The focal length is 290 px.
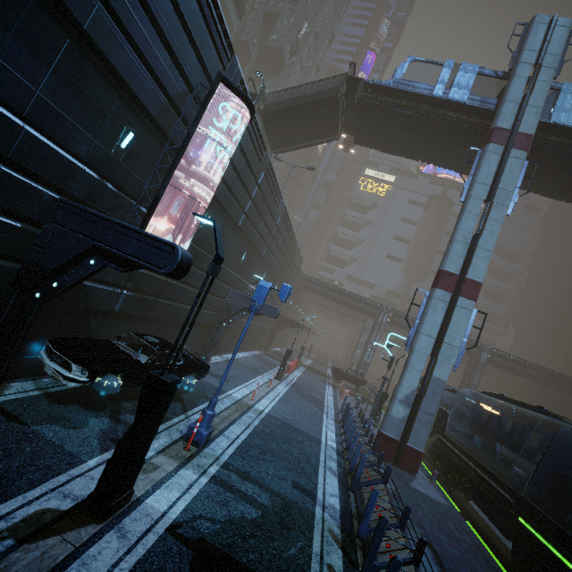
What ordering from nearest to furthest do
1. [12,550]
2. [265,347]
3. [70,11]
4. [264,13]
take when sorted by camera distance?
[12,550] < [70,11] < [265,347] < [264,13]

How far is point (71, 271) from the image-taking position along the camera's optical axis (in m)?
6.65

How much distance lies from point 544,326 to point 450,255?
237 ft

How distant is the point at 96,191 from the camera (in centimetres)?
772

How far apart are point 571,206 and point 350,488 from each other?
105 meters

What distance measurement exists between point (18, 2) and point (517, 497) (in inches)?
715

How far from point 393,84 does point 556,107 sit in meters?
9.65

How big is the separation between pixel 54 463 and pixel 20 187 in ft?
18.8

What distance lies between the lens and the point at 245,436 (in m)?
10.3

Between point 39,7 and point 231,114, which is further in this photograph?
point 231,114

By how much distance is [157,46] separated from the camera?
306 inches

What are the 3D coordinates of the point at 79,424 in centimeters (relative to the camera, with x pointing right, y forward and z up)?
(-513, 709, -344)

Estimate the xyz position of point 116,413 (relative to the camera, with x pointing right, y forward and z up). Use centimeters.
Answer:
(-490, 828, -369)

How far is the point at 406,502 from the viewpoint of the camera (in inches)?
417

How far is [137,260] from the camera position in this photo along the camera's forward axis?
20.4ft

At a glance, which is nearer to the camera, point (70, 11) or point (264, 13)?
point (70, 11)

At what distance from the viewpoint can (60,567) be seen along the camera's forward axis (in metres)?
4.00

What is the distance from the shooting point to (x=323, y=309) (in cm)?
7219

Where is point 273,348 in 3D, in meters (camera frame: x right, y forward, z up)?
(-1.83, 43.38, -9.42)

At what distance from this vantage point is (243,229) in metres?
17.2

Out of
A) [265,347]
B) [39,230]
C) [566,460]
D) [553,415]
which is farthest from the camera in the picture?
[265,347]

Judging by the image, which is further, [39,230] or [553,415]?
[553,415]

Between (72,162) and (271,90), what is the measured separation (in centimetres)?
4848
